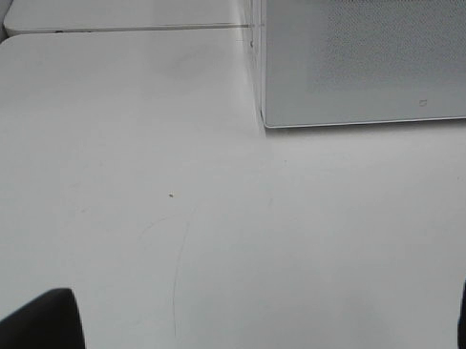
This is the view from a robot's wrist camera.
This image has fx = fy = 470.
Question: From the wrist camera, does the microwave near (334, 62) show up left or right of the gripper?
Answer: right

Question: Looking through the gripper camera, what's the vertical distance between the gripper's aim line and the microwave? Roughly is fine.
Answer: 41 mm up

Question: fingertips to the microwave, forward component along the tool axis only? Roughly is fine.
Answer: 390 mm

